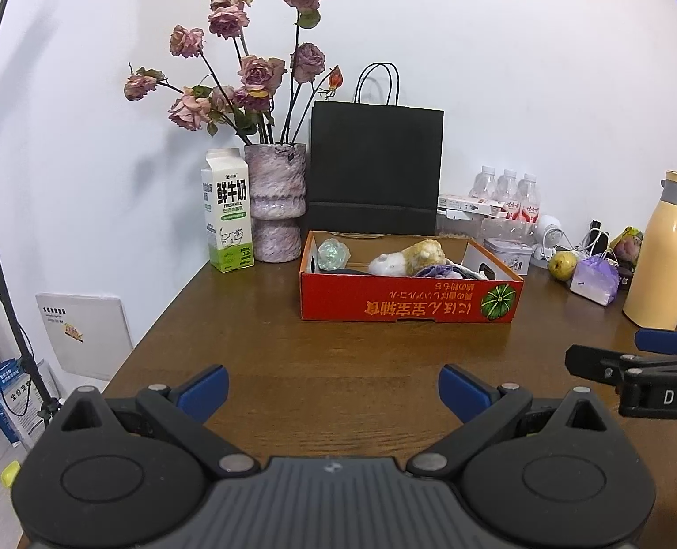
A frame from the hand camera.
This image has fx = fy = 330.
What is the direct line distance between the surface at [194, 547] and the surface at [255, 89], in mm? approx 541 mm
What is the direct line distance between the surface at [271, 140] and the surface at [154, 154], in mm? approx 337 mm
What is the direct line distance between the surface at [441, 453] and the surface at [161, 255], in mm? approx 846 mm
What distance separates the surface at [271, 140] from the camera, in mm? About 561 mm from the camera.
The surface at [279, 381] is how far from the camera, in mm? Approximately 328 mm.
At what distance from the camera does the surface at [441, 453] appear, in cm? About 6 cm from the camera.
